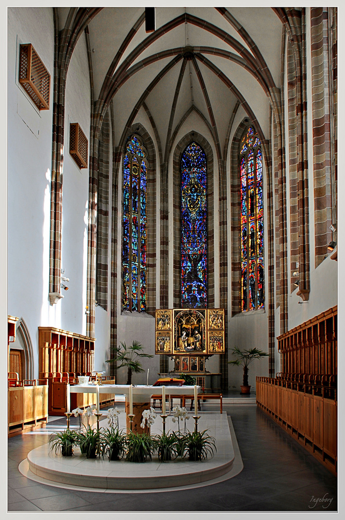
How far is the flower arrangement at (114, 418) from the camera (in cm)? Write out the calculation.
Edge pixels: (115, 407), (113, 428)
Actual size ≈ 28.9 cm
Size in the image = √((115 − 113)² + (428 − 407)²) = 21 px
Focal length ≈ 530 px
Depth = focal length × actual size ÷ size in the image = 530 × 28.9 ÷ 21 = 729.4 cm
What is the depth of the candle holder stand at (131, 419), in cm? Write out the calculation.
Edge pixels: (129, 414), (132, 431)
Actual size ≈ 24.0 cm
Size in the image = √((132 − 129)² + (431 − 414)²) = 17 px
Depth = focal length × actual size ÷ size in the image = 530 × 24.0 ÷ 17 = 748.2 cm
